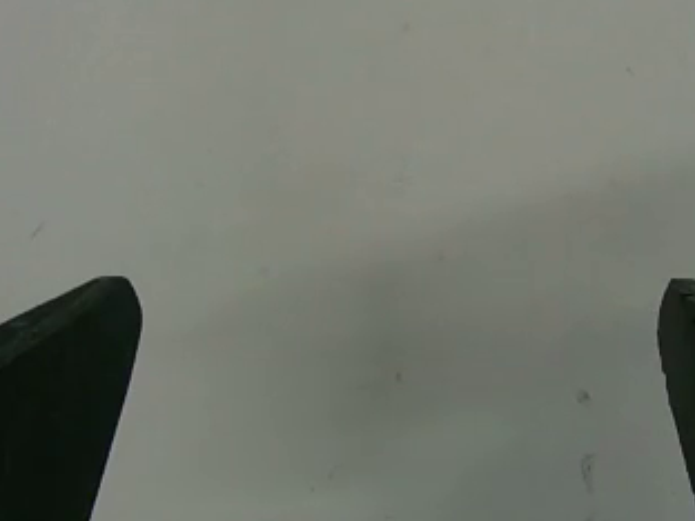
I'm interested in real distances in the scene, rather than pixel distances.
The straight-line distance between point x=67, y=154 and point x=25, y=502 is 256 mm.
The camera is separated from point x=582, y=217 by 240 mm.
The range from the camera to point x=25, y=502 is 116 mm.
